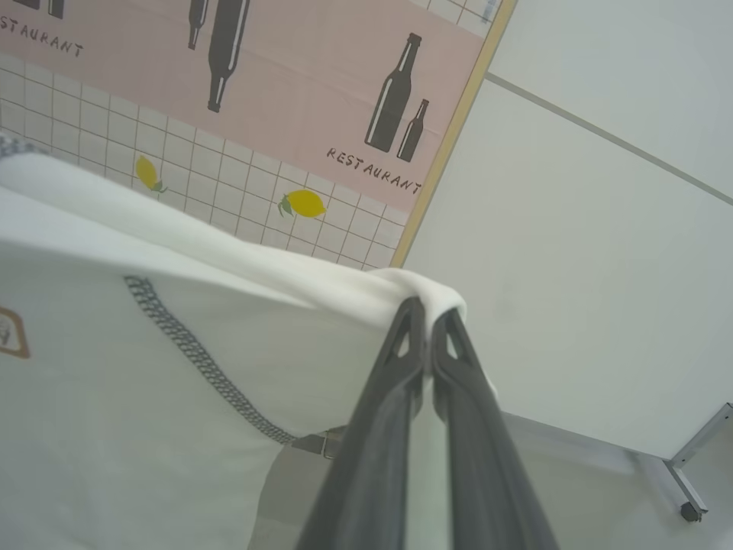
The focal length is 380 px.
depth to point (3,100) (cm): 68.4
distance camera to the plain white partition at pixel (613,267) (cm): 83.6
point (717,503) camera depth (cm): 111.0
